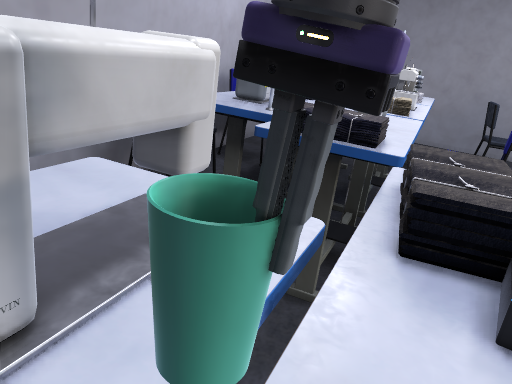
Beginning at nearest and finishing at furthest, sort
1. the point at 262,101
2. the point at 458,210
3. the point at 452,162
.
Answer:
the point at 458,210 → the point at 452,162 → the point at 262,101

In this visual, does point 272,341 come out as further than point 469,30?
No

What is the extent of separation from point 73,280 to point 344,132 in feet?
3.96

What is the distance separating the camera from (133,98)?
1.504 ft

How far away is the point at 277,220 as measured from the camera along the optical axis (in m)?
0.25

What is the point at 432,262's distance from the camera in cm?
65.3

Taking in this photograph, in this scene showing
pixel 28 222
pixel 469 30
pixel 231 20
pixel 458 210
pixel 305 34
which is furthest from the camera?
pixel 469 30

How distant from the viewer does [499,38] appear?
5464 mm

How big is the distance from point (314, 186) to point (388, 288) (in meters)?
0.39

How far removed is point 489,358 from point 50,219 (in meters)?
0.61

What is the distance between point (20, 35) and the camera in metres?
0.33

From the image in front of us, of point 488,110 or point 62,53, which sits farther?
point 488,110

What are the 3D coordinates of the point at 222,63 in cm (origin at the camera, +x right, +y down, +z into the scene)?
(-32.7, -125.3, 403.2)

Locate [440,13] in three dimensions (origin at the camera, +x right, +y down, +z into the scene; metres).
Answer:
(2.528, -2.445, 5.665)

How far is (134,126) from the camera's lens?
1.555 feet

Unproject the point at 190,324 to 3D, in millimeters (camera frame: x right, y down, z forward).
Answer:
(-41, 82, 256)

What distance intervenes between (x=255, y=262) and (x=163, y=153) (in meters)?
0.41

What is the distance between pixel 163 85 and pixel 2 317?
0.30 m

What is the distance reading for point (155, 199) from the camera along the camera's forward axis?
274 millimetres

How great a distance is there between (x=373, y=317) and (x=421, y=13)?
6.27 m

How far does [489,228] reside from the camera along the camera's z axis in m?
0.61

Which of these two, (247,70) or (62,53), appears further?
(62,53)

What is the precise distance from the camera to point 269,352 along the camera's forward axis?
152.3 centimetres
